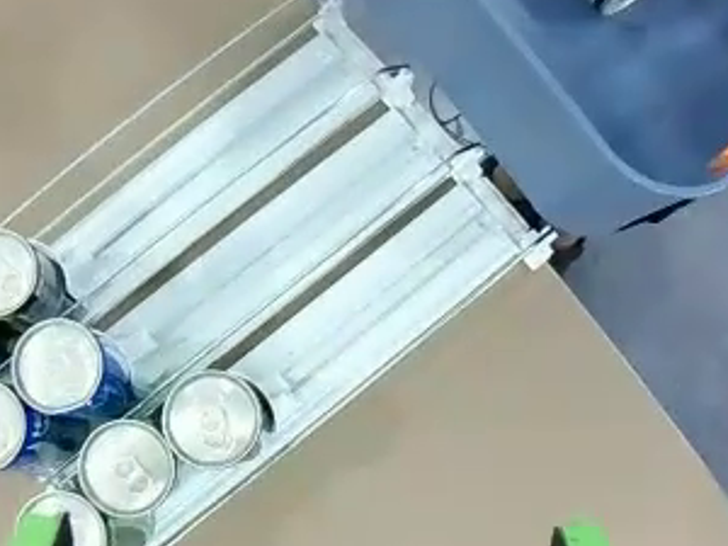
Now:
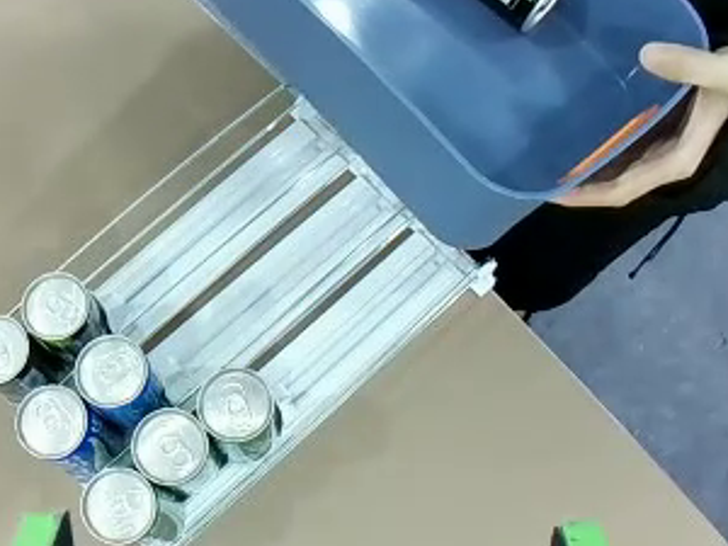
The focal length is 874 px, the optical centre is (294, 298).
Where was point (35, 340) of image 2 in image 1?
out of view
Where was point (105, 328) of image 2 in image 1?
[62, 296]
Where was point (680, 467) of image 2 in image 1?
[720, 424]
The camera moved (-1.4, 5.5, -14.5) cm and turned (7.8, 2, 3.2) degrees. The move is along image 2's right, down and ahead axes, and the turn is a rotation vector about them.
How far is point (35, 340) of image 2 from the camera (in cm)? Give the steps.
In image 1: out of view, so can't triangulate
Depth ≈ 62.6 cm
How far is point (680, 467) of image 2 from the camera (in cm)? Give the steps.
In image 1: (720, 424)
Lens distortion: too large to triangulate
Depth ≈ 162.5 cm
